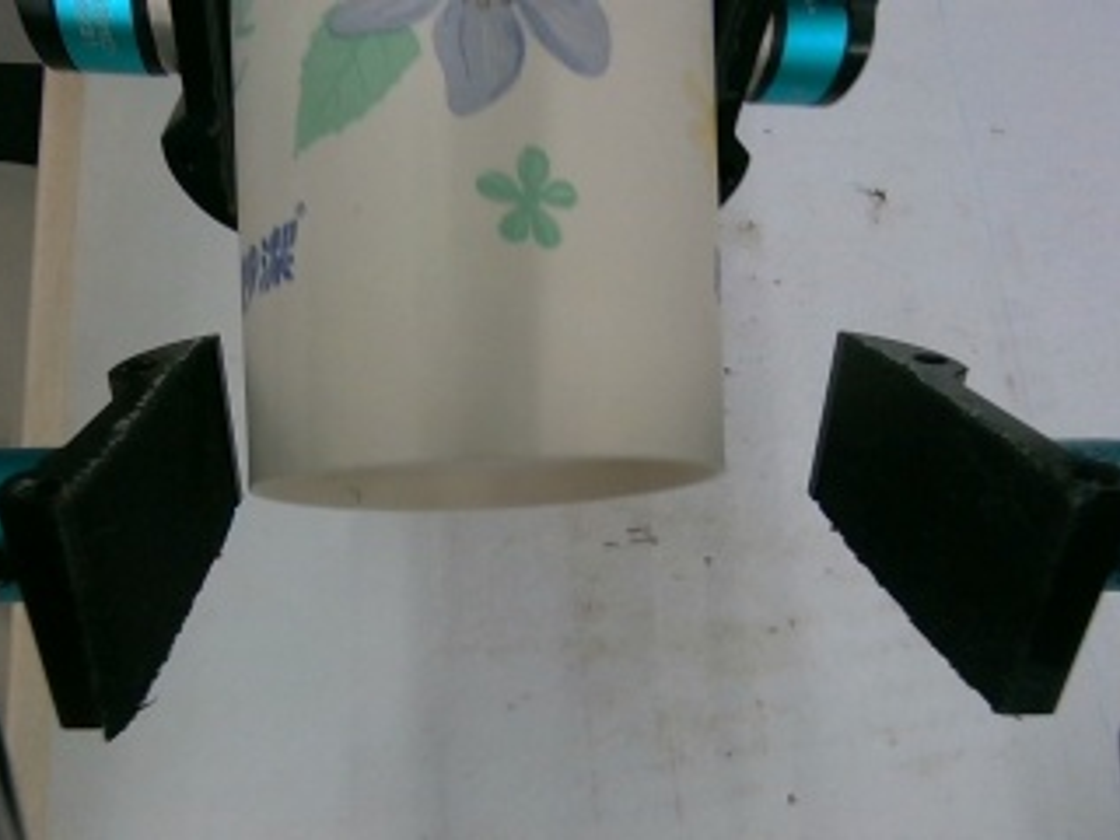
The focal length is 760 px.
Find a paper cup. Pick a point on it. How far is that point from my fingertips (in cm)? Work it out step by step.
Where the fingertips would meet: pixel (525, 463), depth ≈ 11.2 cm
Paper cup: pixel (484, 369), depth ≈ 8.1 cm
Forward = object depth - fingertip depth = 8.1 - 11.2 = -3.1 cm
Right of the fingertips ≈ -0.7 cm
Down from the fingertips ≈ -1.2 cm
Distance = √(forward² + right² + down²) = √((-3.1)² + (-0.7)² + (-1.2)²) = 3.4 cm
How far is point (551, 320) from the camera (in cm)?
8.2
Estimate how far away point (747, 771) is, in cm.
21.2
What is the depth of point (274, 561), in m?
0.210
